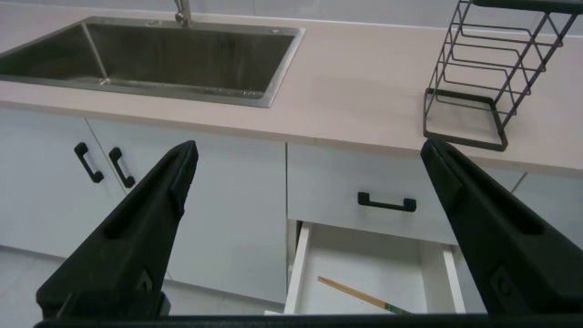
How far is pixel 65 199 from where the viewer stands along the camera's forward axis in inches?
29.85

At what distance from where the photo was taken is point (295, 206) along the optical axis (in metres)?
0.599

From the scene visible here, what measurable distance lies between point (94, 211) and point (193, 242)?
0.878 feet

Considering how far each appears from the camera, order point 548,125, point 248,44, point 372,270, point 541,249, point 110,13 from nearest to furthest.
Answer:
1. point 541,249
2. point 548,125
3. point 372,270
4. point 248,44
5. point 110,13

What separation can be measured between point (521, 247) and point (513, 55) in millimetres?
878

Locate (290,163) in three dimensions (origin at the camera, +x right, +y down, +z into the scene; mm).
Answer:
(1, -11, 524)

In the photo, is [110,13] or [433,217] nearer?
[433,217]

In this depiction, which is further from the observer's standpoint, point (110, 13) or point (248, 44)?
point (110, 13)

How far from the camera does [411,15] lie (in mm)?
851

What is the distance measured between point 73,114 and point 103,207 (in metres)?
0.299

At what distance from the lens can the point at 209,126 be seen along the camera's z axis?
0.484 metres

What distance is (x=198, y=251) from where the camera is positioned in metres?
0.790

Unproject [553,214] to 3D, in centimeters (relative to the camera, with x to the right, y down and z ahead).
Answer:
(44.2, 7.4, 49.4)

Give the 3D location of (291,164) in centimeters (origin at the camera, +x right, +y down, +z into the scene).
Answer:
(0.3, -1.0, 52.5)

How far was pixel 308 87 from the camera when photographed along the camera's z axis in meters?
0.580

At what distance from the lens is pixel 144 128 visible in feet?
1.752

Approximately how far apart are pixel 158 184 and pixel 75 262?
0.116ft

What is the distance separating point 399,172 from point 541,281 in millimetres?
445

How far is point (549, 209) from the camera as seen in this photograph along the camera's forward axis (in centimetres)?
48.8

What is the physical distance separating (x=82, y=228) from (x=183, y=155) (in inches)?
36.18

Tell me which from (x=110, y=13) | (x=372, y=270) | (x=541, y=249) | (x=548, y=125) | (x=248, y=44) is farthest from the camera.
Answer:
(x=110, y=13)

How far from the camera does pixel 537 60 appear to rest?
2.315 feet

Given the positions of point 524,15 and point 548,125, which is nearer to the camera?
point 548,125
